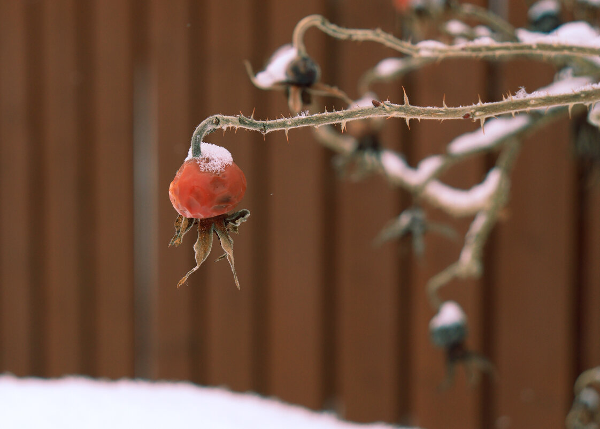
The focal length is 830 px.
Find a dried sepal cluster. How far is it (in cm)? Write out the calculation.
Position in the image: (207, 236)
Endpoints: (169, 245), (250, 215)
Size in pixels = sqrt((250 - 169)**2 + (245 - 215)**2) = 86 px
Actual size ~ 2.3 cm
Depth = focal length * actual size / size in pixels = 830 * 2.3 / 86 = 22.2 cm
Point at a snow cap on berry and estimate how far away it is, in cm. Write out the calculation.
Position in the image: (213, 158)
Endpoints: (187, 155), (232, 161)
Size in pixels = sqrt((232 - 187)**2 + (161 - 155)**2) = 45 px
Actual size ~ 1.2 cm
Depth = focal length * actual size / size in pixels = 830 * 1.2 / 45 = 22.1 cm
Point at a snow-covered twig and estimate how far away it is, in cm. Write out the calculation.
Position in the image: (478, 228)
Endpoints: (437, 307), (520, 143)
Size in pixels = sqrt((520 - 437)**2 + (307 - 143)**2) = 184 px
Actual size ~ 7.4 cm
Depth = focal length * actual size / size in pixels = 830 * 7.4 / 184 = 33.4 cm
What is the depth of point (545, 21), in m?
0.36
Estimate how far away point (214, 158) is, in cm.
22.1
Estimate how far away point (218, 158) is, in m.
0.22
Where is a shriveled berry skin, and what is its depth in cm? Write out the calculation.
Position in the image: (206, 190)
Endpoints: (168, 193), (245, 186)
Size in pixels = sqrt((245 - 168)**2 + (193 - 186)**2) = 77 px
Actual size ~ 2.0 cm
Depth = focal length * actual size / size in pixels = 830 * 2.0 / 77 = 21.6 cm
